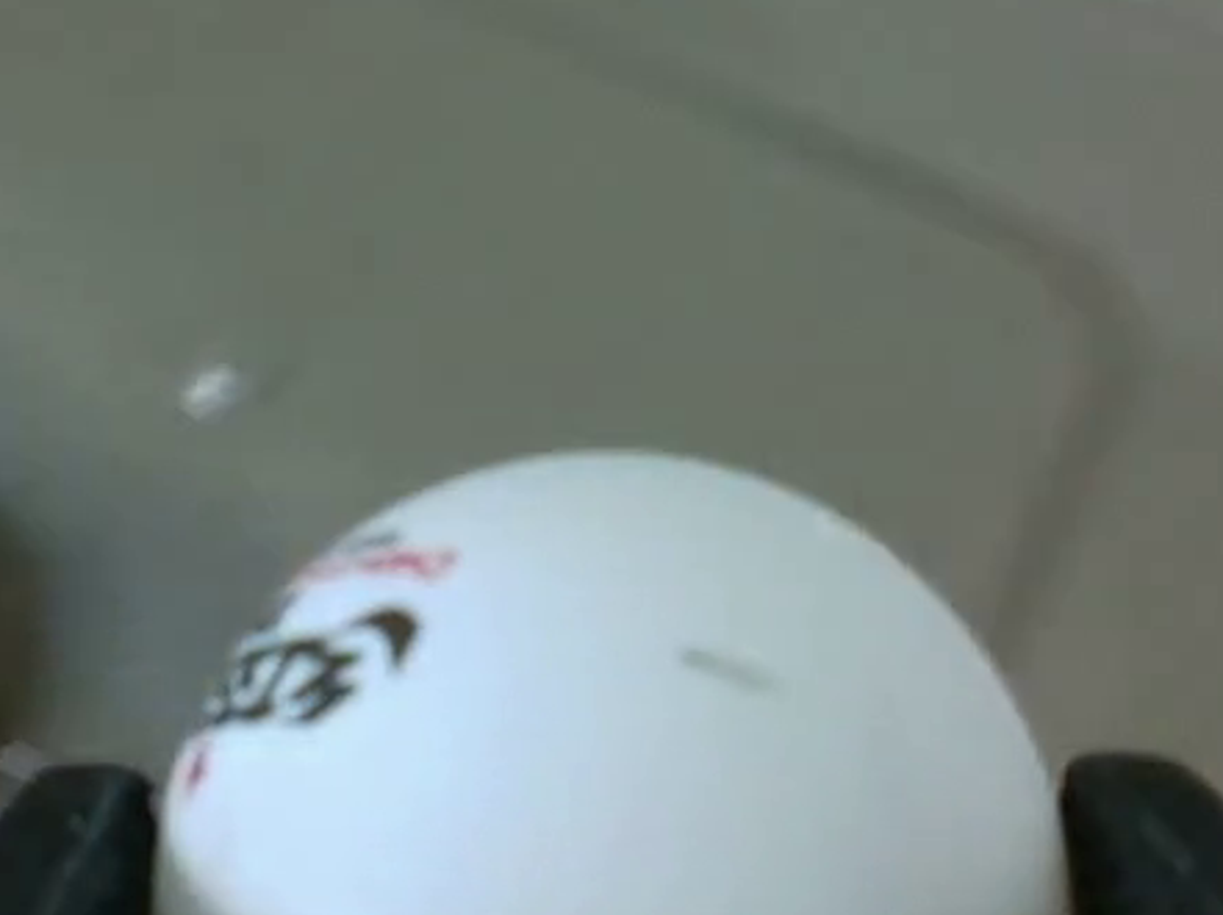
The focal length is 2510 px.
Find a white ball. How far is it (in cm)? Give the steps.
Location: (617, 872)
Edges: (165, 852), (1057, 852)
Size in pixels = 1057 - 165 = 892 px
Real size ≈ 3.6 cm
Distance = focal length × real size / size in pixels = 2510 × 3.6 / 892 = 10.1 cm
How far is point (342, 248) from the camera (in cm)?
27.8
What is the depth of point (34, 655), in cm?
28.0
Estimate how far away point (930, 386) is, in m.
0.260
